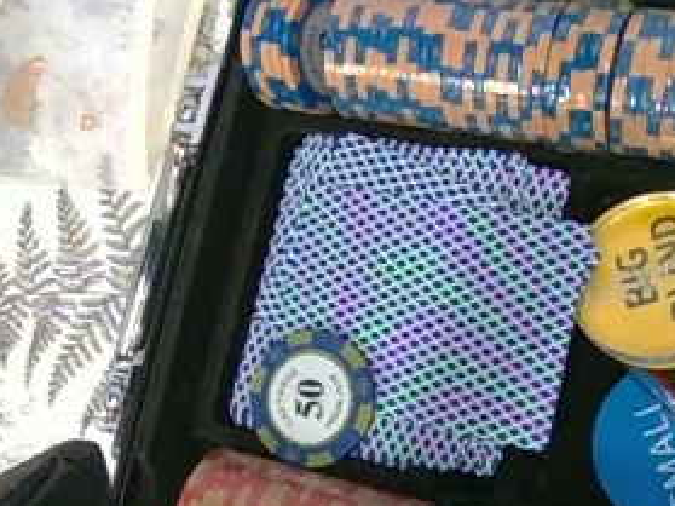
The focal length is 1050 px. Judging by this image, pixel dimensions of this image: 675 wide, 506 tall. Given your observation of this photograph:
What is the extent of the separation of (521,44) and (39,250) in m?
0.201

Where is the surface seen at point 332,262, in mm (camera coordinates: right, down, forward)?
(-1, 3, 314)

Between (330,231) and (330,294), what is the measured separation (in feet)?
0.063

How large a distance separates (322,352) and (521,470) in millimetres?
67

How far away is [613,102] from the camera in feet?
0.893

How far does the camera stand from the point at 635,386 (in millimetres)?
281

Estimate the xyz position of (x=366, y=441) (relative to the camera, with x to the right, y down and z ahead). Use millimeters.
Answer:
(9, 54, 298)

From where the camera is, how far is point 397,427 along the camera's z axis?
0.969 feet

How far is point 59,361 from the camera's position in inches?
14.97

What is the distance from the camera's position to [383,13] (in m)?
0.302

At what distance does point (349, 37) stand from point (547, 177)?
0.069 meters

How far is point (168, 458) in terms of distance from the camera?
0.315 metres

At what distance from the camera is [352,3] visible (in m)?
0.307

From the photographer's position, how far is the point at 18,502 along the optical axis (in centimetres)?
11.8

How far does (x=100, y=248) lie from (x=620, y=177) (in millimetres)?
190

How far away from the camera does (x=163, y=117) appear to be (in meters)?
0.383

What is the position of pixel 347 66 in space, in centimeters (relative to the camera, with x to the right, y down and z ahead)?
(0.3, -5.3, 30.5)
